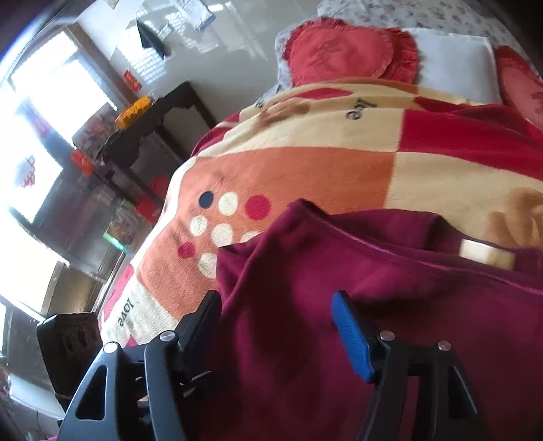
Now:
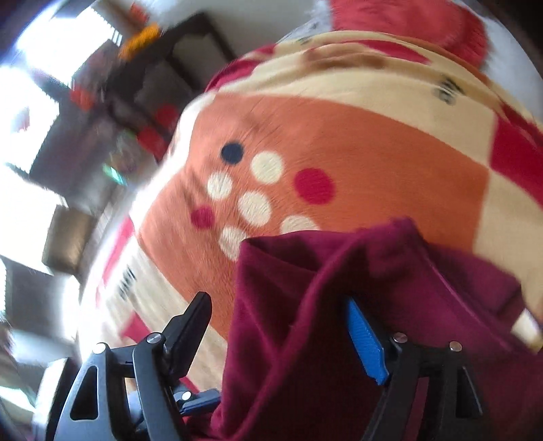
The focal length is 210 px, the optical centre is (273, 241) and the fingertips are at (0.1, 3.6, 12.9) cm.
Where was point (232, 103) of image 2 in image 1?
[207, 163]
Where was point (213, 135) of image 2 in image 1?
[194, 190]
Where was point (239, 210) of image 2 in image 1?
[212, 239]
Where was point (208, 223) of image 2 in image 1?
[191, 253]
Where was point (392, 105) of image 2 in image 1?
[312, 137]
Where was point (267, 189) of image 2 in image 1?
[229, 219]
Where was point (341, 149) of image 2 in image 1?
[275, 177]
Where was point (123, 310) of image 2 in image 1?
[120, 335]
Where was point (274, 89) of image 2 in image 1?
[235, 148]
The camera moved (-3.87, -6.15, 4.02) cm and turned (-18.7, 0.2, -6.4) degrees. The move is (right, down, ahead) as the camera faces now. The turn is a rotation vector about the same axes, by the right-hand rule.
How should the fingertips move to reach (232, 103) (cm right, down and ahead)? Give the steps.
Same point in image 1: (207, 163)
Lens distortion: too large to triangulate
Depth by eye ≈ 22.6 cm
Right of the camera ≈ -5.3 cm
Down from the camera ≈ -17.9 cm
Offset = (right, down, depth) - fingertips = (-5.3, -17.9, 22.6) - (0.1, 3.6, 12.9) = (-5.4, -21.5, 9.7) cm
Between the fingers? no
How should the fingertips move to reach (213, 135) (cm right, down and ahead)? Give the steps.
Same point in image 1: (194, 190)
Lens distortion: too large to triangulate
Depth by eye ≈ 22.6 cm
Right of the camera ≈ -7.3 cm
Down from the camera ≈ -12.9 cm
Offset = (right, down, depth) - fingertips = (-7.3, -12.9, 22.6) - (0.1, 3.6, 12.9) = (-7.4, -16.5, 9.7) cm
Between the fingers? no
